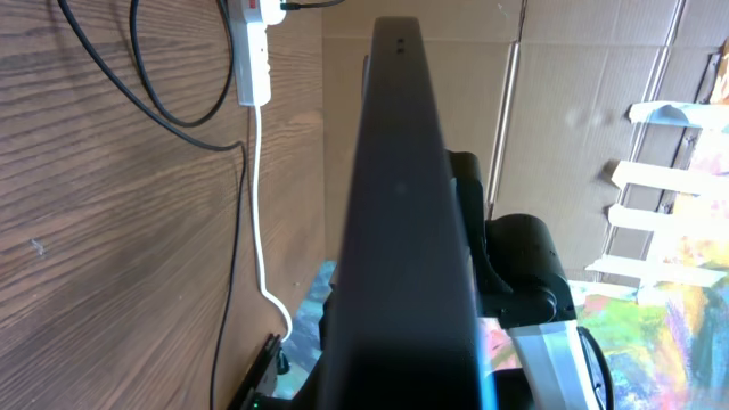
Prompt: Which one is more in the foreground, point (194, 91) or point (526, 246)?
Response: Point (526, 246)

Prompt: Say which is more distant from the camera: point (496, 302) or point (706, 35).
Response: Point (706, 35)

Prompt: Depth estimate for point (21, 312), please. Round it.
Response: 24 cm

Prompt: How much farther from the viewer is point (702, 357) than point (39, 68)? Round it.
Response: 80 cm

